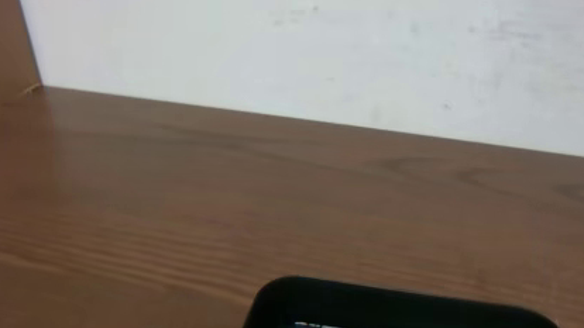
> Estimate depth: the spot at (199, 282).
~35.3 cm
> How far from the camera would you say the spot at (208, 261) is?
~37.5 cm
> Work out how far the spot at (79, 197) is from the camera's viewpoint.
~45.9 cm
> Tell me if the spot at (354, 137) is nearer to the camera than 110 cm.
yes
